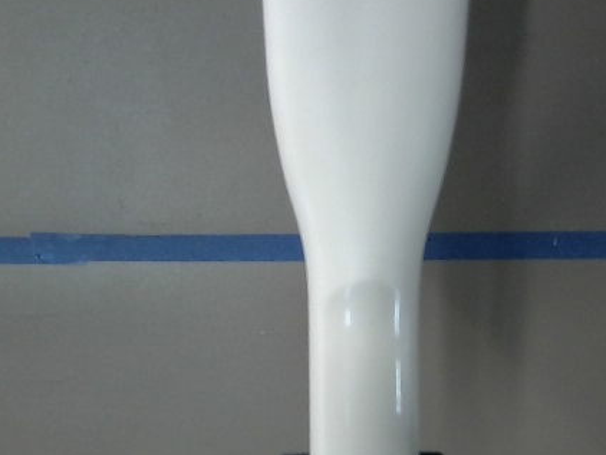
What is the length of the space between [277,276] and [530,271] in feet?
0.276

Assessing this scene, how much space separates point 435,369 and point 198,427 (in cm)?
9.0

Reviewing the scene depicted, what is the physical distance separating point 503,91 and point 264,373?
12.5 cm

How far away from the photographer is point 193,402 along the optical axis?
9.54 inches

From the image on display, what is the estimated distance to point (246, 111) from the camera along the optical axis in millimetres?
203

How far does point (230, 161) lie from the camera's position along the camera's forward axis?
0.209 metres

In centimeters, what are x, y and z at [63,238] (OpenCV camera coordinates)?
(-7.9, 0.4, 22.1)

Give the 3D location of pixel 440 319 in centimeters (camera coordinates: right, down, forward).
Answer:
(4.7, 3.2, 22.6)

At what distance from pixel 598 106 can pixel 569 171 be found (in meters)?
0.021

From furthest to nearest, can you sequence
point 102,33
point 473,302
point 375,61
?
point 473,302 > point 102,33 > point 375,61

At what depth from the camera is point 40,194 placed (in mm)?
216

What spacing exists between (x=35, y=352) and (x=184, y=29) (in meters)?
0.126

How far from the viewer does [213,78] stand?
0.655 feet

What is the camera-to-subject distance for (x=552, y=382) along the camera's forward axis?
0.767ft

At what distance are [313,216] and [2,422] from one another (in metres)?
0.173

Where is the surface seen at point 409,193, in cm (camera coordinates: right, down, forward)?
(2.3, -0.7, 14.1)

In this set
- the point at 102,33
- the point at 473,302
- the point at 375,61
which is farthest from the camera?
the point at 473,302

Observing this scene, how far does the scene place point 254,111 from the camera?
203 mm

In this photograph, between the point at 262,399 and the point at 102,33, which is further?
the point at 262,399

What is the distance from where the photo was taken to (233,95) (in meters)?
0.201

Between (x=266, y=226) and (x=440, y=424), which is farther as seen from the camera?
(x=440, y=424)

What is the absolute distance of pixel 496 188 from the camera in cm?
20.8

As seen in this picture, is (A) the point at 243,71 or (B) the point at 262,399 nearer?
(A) the point at 243,71
